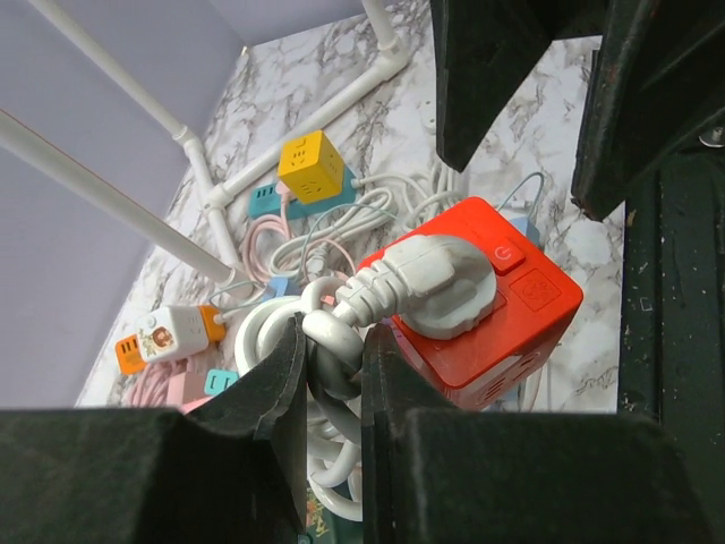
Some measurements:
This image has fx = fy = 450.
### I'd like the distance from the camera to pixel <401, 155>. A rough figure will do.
0.59 meters

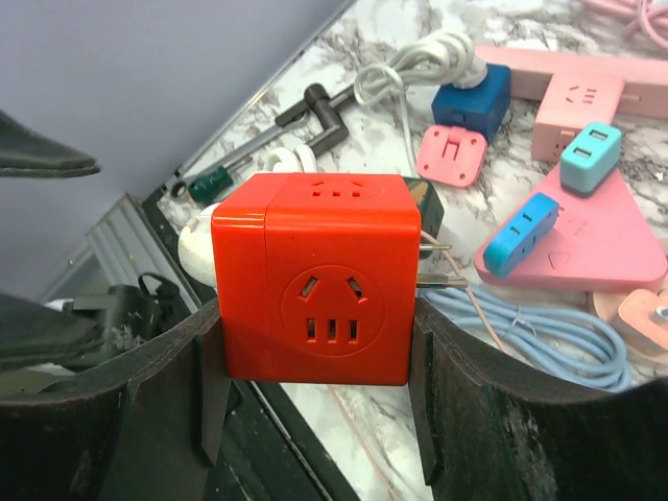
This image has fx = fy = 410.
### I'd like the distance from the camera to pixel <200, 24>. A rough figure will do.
0.55 meters

